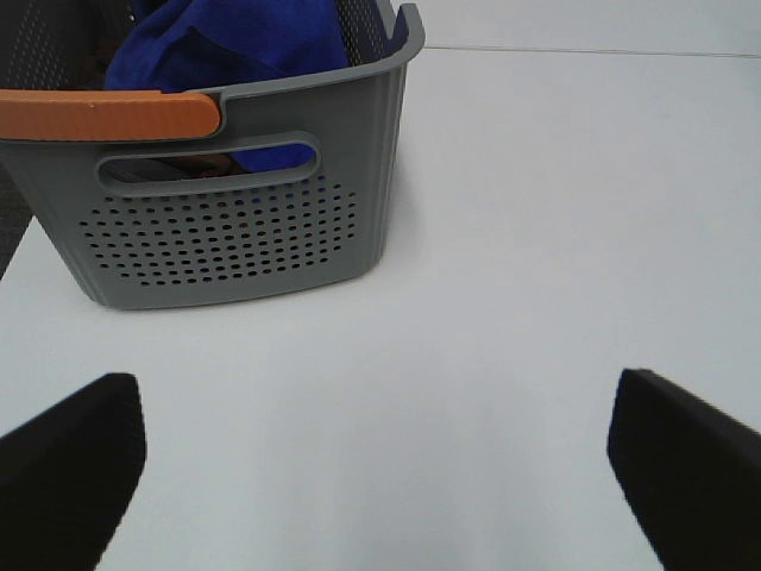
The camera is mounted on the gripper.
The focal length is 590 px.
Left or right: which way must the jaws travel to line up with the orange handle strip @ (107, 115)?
left

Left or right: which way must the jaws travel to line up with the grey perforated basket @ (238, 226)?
left

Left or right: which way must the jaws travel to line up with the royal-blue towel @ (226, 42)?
left

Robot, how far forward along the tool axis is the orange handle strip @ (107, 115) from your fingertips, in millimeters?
199

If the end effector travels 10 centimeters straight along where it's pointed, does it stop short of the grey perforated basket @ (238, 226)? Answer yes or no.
yes

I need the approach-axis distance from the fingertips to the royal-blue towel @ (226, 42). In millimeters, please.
385

